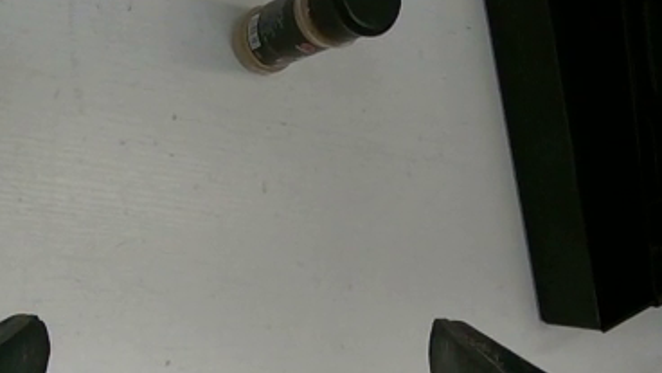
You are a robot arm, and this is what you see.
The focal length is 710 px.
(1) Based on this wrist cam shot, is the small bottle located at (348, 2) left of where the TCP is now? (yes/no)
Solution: no
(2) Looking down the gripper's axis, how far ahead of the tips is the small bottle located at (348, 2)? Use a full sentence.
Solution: Ignoring sideways offset, the small bottle located at (348, 2) is ahead of the fingertips along the tool axis by 21.7cm.
